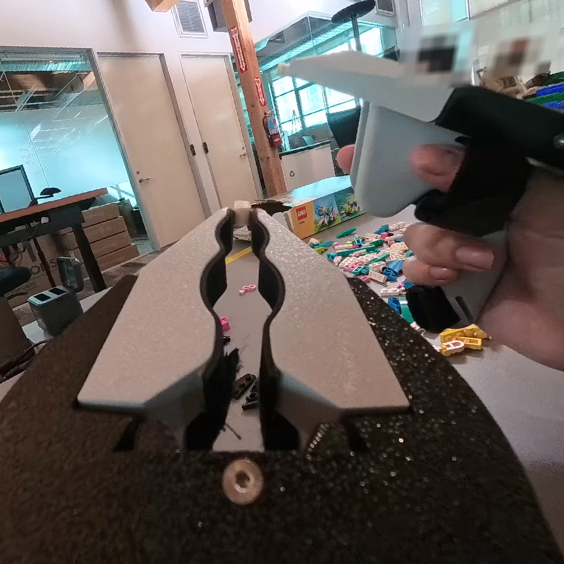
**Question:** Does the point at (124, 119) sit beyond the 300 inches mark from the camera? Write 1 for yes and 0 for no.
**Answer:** 0

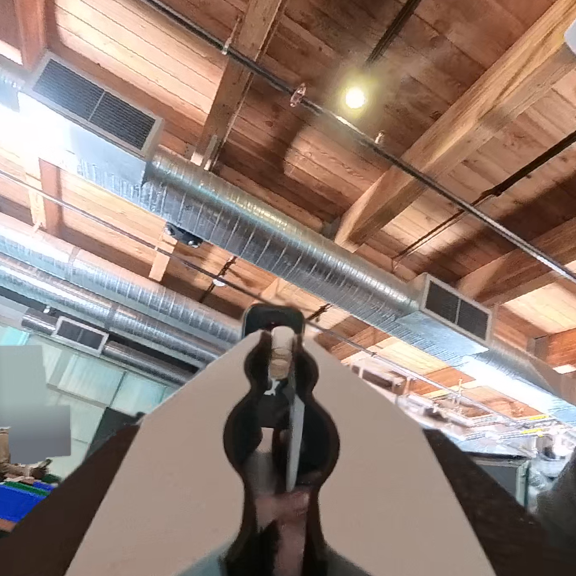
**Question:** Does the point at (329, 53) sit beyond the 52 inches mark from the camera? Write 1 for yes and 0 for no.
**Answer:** 1

